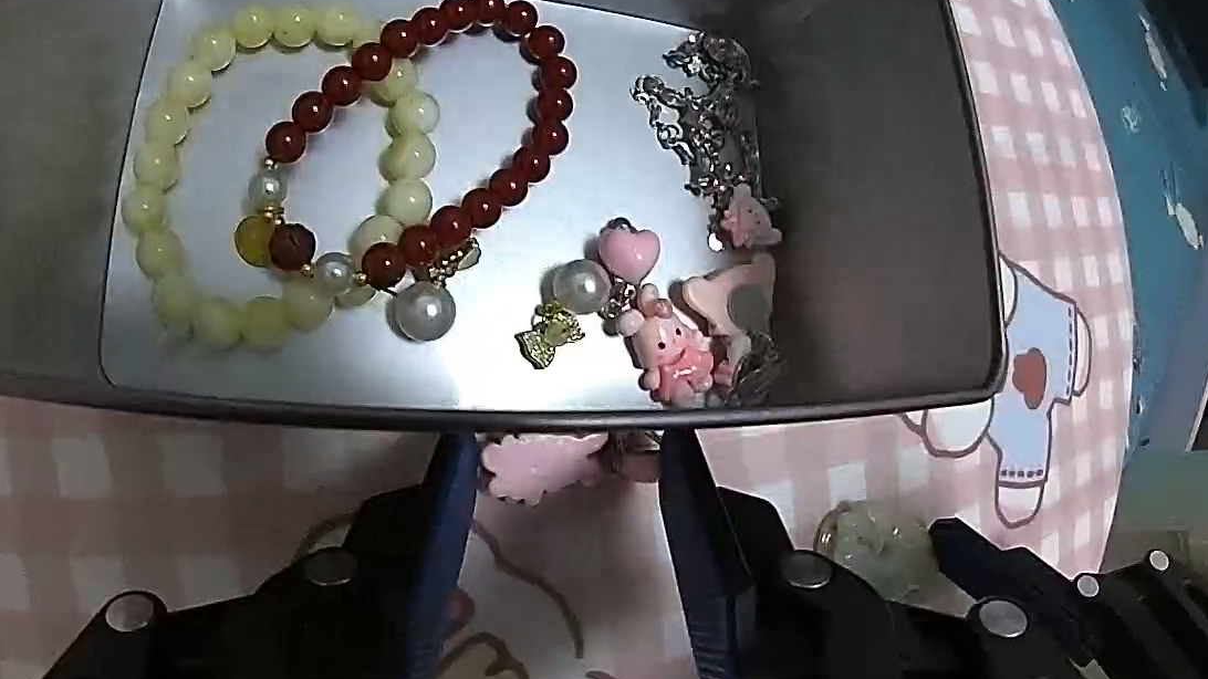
In the real world, how long is the pink charm near (673, 351)? Use millimetres. Digits only. -> 24
Estimate the pink charm near (673, 351)'s real width, not how big it looks in the image. Use millimetres. Digits only. -> 15
depth from camera for the pink charm near (673, 351)
Use millimetres. Digits only. -> 136
